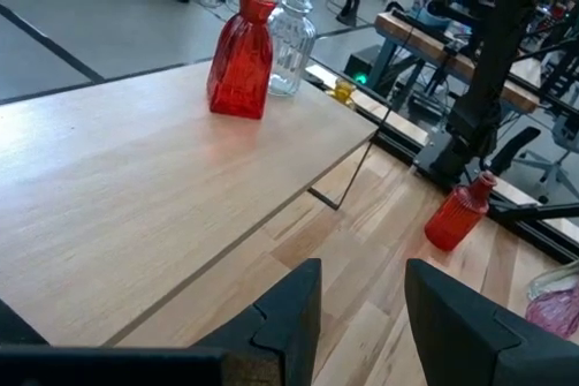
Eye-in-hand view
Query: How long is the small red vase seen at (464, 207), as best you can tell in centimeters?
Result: 13.4 centimeters
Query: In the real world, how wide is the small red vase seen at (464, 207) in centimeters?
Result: 5.6 centimeters
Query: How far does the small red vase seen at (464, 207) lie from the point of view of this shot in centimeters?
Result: 53.5 centimeters
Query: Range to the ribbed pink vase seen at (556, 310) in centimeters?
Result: 48.7 centimeters
